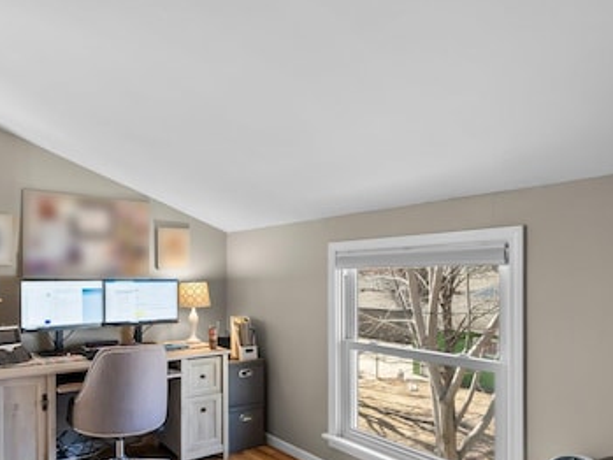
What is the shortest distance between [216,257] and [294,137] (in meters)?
1.89

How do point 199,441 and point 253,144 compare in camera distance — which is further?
point 199,441

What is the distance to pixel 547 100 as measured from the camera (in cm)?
175

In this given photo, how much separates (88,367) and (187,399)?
726 mm

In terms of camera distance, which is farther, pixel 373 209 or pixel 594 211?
pixel 373 209

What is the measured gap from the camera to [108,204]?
133 inches

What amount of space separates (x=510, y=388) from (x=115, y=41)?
225 centimetres

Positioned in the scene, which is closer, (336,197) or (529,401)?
(529,401)

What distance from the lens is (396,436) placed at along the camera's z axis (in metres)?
2.86

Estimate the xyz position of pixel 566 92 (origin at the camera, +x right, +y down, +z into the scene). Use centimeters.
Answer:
(80, -42, 170)

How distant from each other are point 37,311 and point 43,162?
1.07 m

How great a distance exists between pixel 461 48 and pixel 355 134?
64cm

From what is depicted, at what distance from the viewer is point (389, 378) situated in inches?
115

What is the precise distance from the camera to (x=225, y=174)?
2.87 m

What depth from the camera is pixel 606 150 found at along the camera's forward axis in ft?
6.32

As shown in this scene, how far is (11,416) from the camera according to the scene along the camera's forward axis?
7.57 ft

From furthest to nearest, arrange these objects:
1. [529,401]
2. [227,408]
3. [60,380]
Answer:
1. [227,408]
2. [60,380]
3. [529,401]

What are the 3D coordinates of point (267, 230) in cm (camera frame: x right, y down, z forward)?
(-32, 2, 361)

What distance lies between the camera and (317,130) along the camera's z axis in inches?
86.9

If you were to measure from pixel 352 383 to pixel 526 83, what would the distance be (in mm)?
2017

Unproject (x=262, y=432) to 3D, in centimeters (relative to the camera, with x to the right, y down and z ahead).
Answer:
(-35, 156, 344)

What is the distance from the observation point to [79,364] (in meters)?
2.57

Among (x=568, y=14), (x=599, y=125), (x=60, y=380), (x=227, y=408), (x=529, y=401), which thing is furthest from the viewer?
(x=227, y=408)
